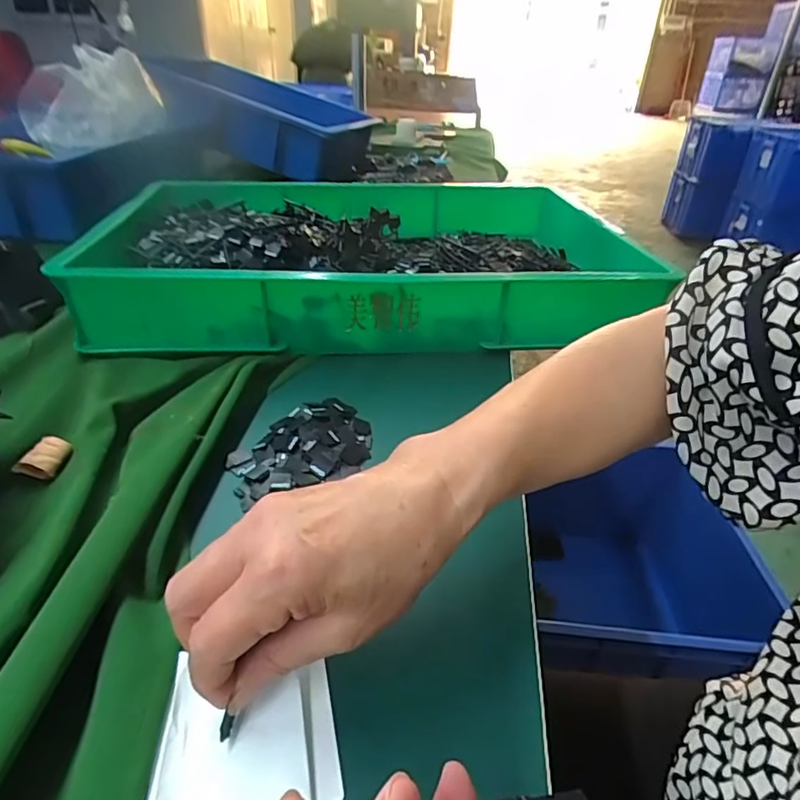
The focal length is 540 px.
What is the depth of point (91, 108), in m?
0.737
